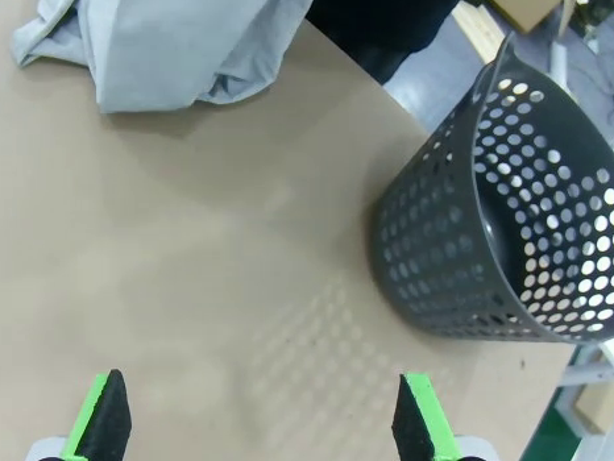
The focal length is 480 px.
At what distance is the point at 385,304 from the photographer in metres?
0.493

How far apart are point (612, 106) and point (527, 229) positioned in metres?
2.769

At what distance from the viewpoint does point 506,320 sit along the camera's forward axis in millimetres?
345

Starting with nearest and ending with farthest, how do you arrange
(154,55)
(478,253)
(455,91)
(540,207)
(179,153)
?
1. (478,253)
2. (154,55)
3. (179,153)
4. (540,207)
5. (455,91)

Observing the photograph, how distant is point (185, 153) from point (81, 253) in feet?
0.470

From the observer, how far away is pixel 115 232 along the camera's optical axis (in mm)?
415

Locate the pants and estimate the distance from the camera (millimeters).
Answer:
[173,1], 356 millimeters

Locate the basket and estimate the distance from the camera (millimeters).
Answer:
[529,228], 553 millimeters

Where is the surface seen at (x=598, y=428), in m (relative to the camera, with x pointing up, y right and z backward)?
(-0.633, 0.981, -1.276)

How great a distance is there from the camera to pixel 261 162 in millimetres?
489

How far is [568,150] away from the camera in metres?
0.455

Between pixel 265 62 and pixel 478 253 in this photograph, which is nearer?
pixel 478 253

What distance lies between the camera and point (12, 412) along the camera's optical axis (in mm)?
335

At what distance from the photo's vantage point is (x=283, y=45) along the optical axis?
46.5 centimetres

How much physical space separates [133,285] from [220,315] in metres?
0.085

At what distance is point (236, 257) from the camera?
45.0cm

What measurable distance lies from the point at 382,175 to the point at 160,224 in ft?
0.835

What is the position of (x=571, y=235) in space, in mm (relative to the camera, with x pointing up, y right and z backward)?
(-2, 304, -492)

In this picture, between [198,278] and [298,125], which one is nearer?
[198,278]
